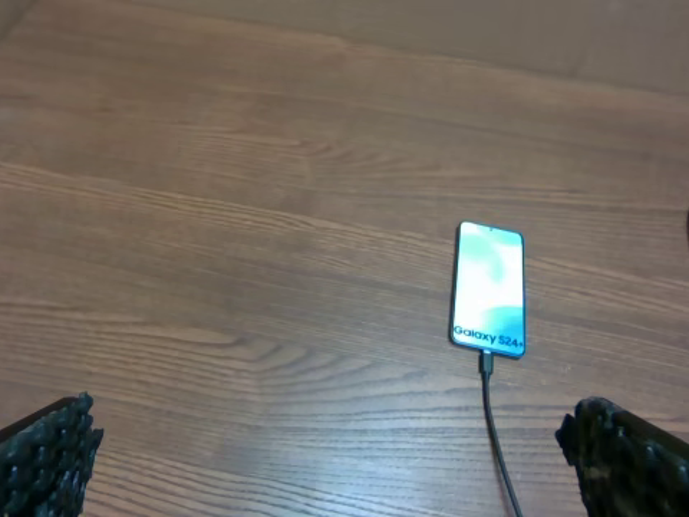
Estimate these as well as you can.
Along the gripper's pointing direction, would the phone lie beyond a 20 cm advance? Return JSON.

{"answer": true}

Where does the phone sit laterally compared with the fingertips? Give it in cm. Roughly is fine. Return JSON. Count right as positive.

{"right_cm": 18}

